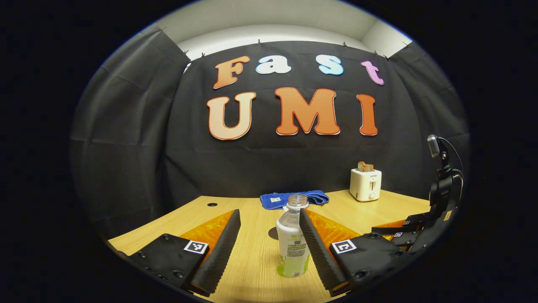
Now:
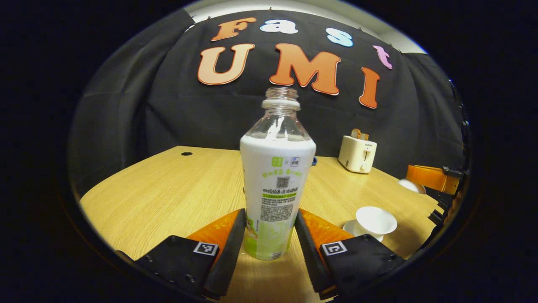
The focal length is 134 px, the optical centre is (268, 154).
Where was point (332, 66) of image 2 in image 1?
[330, 104]
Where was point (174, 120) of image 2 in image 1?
[194, 172]
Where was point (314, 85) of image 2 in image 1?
[316, 129]
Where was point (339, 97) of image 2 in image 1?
[341, 134]
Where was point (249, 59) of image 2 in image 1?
[253, 110]
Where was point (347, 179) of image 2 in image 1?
[357, 210]
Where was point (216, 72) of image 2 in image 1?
[226, 126]
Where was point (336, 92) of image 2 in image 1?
[337, 131]
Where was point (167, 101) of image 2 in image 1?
[184, 154]
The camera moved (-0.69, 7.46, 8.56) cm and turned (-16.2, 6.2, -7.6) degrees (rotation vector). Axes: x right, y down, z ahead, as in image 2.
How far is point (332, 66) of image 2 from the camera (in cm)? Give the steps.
In image 1: (330, 104)
Lens distortion: too large to triangulate
Depth ≈ 51.6 cm
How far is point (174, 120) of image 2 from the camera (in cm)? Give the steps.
In image 1: (194, 172)
Lens distortion: too large to triangulate
Depth ≈ 58.4 cm
